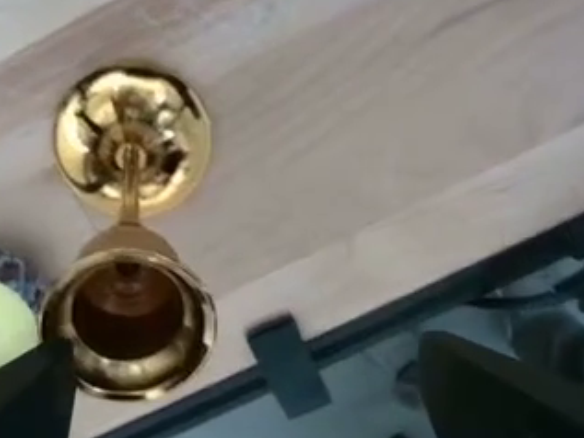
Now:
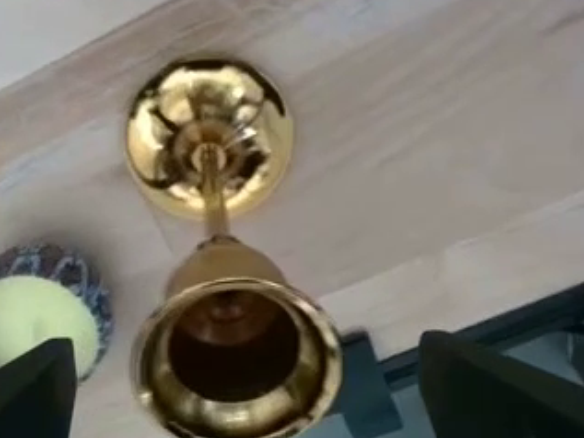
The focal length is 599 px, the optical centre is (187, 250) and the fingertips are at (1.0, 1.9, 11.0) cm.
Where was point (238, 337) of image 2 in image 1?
[139, 309]
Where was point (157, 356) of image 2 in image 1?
[59, 317]
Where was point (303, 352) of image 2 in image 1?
[186, 317]
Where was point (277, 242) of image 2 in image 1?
[202, 234]
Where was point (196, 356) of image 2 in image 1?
[99, 323]
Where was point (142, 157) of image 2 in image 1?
[71, 160]
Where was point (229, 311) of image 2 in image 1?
[131, 287]
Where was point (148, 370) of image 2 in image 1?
[47, 328]
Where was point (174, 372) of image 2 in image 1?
[77, 335]
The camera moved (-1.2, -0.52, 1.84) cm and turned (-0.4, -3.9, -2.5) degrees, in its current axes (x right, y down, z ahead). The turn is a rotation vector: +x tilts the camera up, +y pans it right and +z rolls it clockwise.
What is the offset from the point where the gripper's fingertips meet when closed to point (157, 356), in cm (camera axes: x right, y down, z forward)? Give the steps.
Same point in image 1: (59, 317)
Lens distortion: small
Without the rotation = (59, 317) rotated by (0.4, 3.9, 2.5) degrees = (98, 307)
Shift in x = 98 − 157 = -59 px
Pixels from centre = 98 − 187 = -89 px
Depth = (focal length × move right − pixels from centre × move ahead) / shift = (599 × (-1.2) − (-89) × 1.84) / (-59) = (-718.8 − (-163.76)) / (-59) = -555.04 / (-59) = 9.4 cm
Right of the camera = (x − centre x) × depth / focal length = (157 − 187) × 9.4 / 599 = -0.5 cm
Down from the camera = (y − centre y) × depth / focal length = (356 − 250) × 9.4 / 599 = 1.7 cm
From the fingertips = (right, down, depth) − fingertips = (-0.5, 1.7, 9.4) − (1.0, 1.9, 11.0) = (-1.5, -0.2, -1.6) cm
Would the fingertips close on that exact spot? yes
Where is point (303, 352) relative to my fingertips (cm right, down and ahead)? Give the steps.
Same point in image 1: (186, 317)
Lens distortion: small
Without the rotation = (186, 317) rotated by (0.4, 3.9, 2.5) degrees = (224, 314)
Shift in x = 224 − 303 = -79 px
Pixels from centre = 224 − 187 = 37 px
Depth = (focal length × move right − pixels from centre × move ahead) / shift = (599 × (-1.2) − 37 × 1.84) / (-79) = (-718.8 − 68.08) / (-79) = -786.88 / (-79) = 10.0 cm
Right of the camera = (x − centre x) × depth / focal length = (303 − 187) × 10.0 / 599 = 1.9 cm
Down from the camera = (y − centre y) × depth / focal length = (352 − 250) × 10.0 / 599 = 1.7 cm
From the fingertips = (right, down, depth) − fingertips = (1.9, 1.7, 10.0) − (1.0, 1.9, 11.0) = (0.9, -0.2, -1.0) cm
Would the fingertips close on that exact spot? yes
